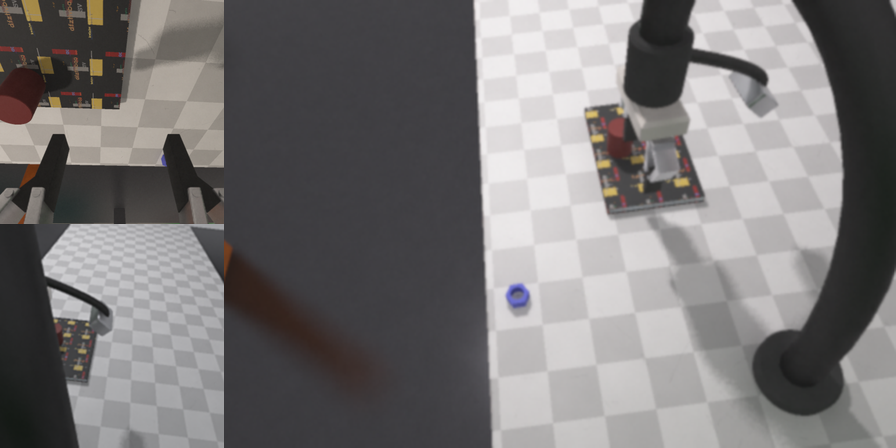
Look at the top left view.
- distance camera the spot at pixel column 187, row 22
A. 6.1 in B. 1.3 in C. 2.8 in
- A.
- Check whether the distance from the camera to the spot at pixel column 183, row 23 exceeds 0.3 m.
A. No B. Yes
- A.
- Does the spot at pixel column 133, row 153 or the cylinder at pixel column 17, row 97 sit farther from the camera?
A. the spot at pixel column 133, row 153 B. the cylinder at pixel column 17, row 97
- A.
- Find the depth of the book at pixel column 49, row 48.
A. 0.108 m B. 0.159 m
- B.
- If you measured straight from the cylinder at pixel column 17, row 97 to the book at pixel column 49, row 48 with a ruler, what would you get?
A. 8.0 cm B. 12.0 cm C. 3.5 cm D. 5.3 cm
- D.
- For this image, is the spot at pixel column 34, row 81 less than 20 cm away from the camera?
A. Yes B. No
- A.
